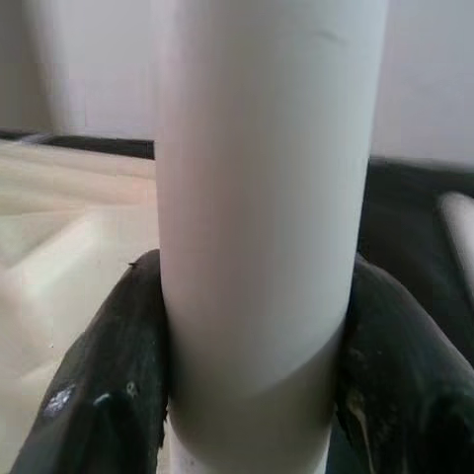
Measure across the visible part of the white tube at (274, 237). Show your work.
True span ≈ 3.2 cm
Endpoints: (160, 237), (355, 237)
Span in pixels = 355 - 160 = 195 px
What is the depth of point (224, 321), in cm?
6.2
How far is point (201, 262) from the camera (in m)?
0.061
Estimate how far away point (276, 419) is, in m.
0.068
